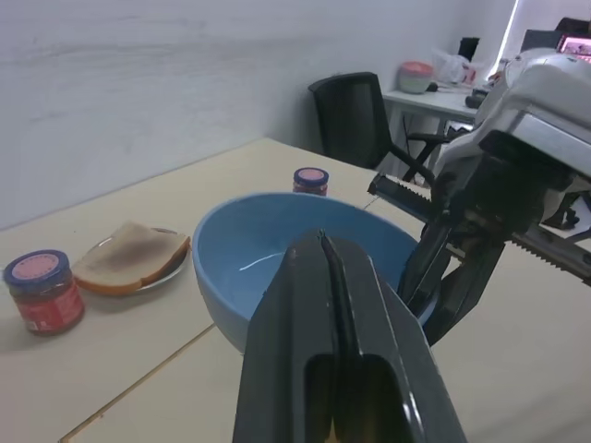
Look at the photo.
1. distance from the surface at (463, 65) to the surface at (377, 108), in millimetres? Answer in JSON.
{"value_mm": 597}
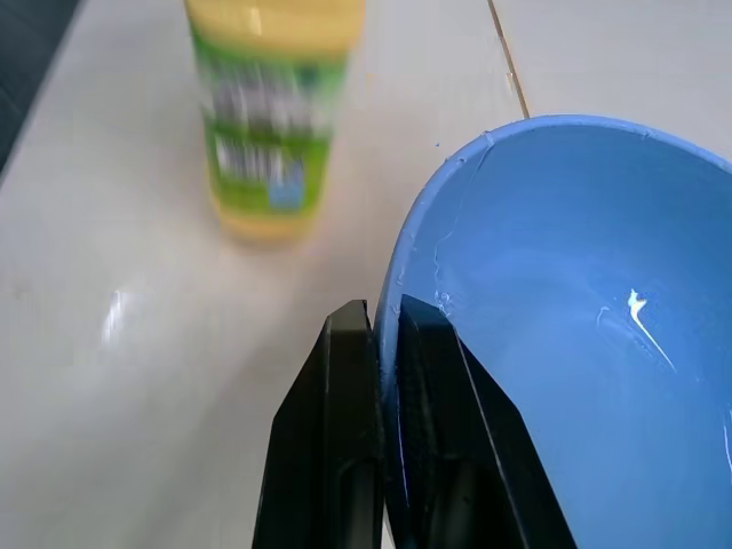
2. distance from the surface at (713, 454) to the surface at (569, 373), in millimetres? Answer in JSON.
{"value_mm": 53}
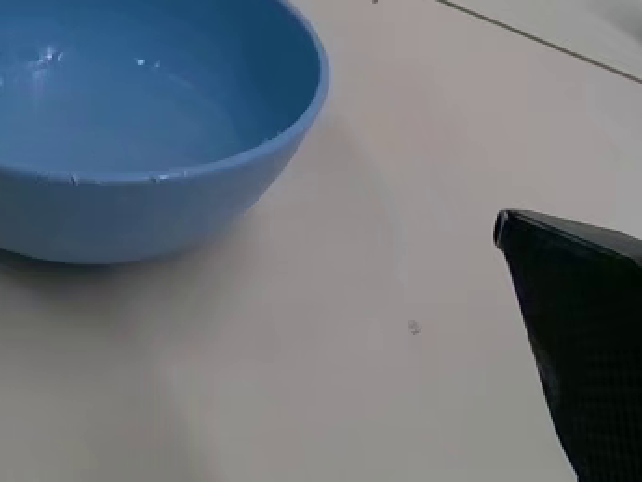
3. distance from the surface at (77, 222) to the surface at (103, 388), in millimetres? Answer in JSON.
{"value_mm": 45}
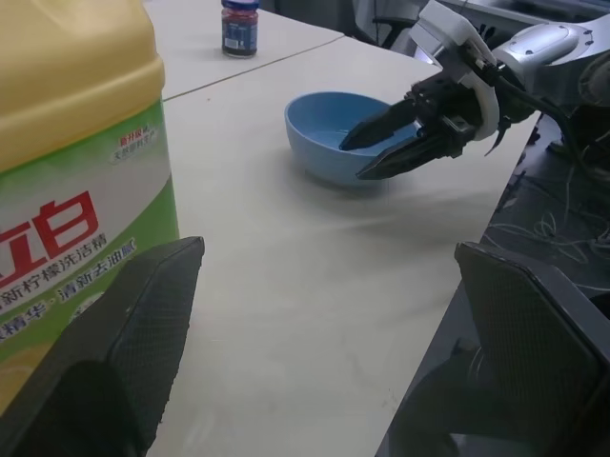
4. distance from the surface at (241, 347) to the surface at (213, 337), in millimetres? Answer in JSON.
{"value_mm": 20}
